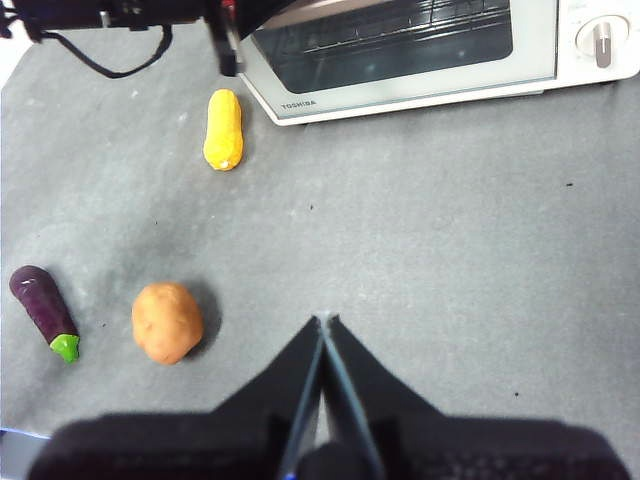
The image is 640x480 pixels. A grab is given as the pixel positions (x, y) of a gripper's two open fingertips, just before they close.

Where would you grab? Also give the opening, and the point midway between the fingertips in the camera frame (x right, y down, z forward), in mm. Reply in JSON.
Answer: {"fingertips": [[28, 329], [73, 283]], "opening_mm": 75, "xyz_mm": [-340, 83, 555]}

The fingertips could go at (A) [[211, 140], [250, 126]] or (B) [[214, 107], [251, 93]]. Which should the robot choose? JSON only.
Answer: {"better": "A", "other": "slips"}

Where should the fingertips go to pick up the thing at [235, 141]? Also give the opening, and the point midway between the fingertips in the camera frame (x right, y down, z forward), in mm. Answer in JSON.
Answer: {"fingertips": [[201, 163], [257, 147]], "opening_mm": 80, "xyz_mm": [-123, -103, 561]}

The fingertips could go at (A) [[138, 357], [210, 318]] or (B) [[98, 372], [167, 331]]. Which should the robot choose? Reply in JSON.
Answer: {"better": "A", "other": "finger_hits_object"}

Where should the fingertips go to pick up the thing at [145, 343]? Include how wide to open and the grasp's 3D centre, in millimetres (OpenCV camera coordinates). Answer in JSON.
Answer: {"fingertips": [[138, 351], [209, 316]], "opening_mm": 83, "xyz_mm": [-153, 95, 449]}

